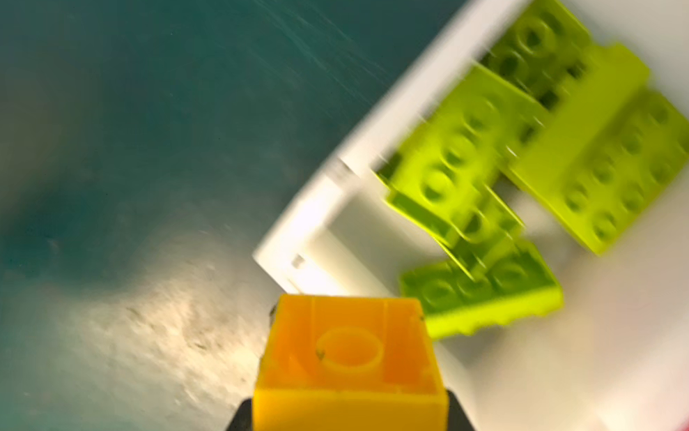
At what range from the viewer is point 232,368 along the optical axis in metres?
0.248

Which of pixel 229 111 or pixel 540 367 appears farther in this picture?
pixel 229 111

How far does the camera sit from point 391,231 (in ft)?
0.752

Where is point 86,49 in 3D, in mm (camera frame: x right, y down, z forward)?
(-130, -79, 224)

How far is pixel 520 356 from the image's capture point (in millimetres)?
209

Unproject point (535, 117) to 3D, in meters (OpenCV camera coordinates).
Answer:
(0.075, -0.037, 0.183)

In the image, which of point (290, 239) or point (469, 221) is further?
point (469, 221)

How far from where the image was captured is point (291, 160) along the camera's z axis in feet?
0.750

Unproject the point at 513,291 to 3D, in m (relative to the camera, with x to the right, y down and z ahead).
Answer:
(0.070, 0.028, 0.202)

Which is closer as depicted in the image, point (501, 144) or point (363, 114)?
point (501, 144)

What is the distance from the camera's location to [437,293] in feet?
0.698

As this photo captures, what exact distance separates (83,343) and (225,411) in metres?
0.081

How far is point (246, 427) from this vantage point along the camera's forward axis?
0.278 feet

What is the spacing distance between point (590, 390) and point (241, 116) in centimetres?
17.6

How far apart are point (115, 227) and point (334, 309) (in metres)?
0.180

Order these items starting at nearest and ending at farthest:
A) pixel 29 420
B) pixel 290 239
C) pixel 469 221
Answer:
pixel 290 239 → pixel 469 221 → pixel 29 420

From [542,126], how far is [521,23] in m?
0.040

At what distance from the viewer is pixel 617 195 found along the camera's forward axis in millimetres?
198

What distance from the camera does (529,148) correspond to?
0.187 m

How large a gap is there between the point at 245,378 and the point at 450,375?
0.102 m

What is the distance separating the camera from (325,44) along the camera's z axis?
218 millimetres

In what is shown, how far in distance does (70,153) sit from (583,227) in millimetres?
244

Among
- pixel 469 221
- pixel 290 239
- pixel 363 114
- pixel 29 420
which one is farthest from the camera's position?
pixel 29 420
